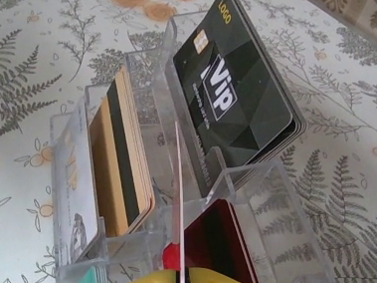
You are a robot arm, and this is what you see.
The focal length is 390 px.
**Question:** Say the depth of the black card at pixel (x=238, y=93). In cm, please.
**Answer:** 16.6 centimetres

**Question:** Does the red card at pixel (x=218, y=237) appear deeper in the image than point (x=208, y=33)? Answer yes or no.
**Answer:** No

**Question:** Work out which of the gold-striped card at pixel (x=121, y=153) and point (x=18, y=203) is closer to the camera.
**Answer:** The gold-striped card at pixel (x=121, y=153)

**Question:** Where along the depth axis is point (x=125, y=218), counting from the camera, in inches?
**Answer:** 6.9 inches

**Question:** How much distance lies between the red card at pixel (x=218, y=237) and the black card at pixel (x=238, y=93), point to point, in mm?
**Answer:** 62 millimetres

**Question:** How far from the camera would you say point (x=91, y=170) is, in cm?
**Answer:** 18.7 centimetres

